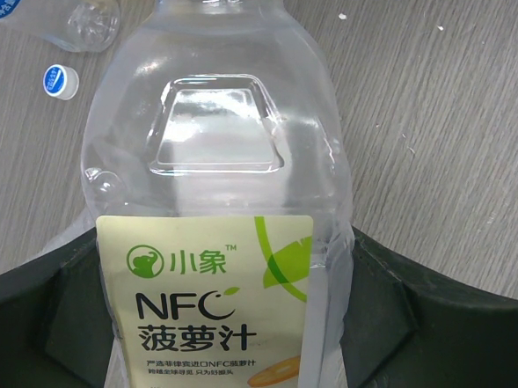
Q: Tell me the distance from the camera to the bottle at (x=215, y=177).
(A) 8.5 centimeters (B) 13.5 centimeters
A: (A)
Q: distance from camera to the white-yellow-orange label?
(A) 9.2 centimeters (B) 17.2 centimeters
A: (A)
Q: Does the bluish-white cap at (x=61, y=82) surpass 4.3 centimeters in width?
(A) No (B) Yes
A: (A)
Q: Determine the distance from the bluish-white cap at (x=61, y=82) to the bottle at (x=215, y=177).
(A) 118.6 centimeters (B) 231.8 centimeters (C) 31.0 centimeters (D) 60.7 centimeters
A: (C)
